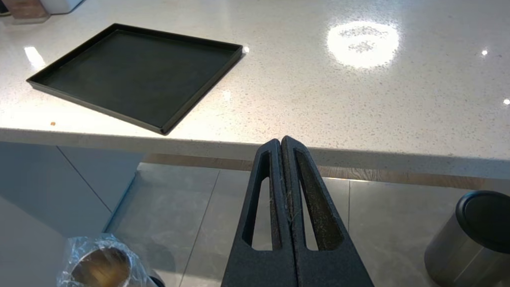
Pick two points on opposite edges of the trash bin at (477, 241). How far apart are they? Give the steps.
Real size ≈ 21.7 cm
Endpoints: (452, 215), (507, 271)
Size in the image = √((507 - 452)² + (271 - 215)²) = 78 px
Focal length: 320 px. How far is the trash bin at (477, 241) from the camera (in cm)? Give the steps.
Distance = focal length × real size / size in the image = 320 × 21.7 / 78 = 89.0 cm
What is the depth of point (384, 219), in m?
1.188
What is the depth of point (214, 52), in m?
0.586
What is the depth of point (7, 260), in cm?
85.1
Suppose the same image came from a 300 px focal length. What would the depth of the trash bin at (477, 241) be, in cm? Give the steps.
Distance = focal length × real size / size in the image = 300 × 21.7 / 78 = 83.5 cm
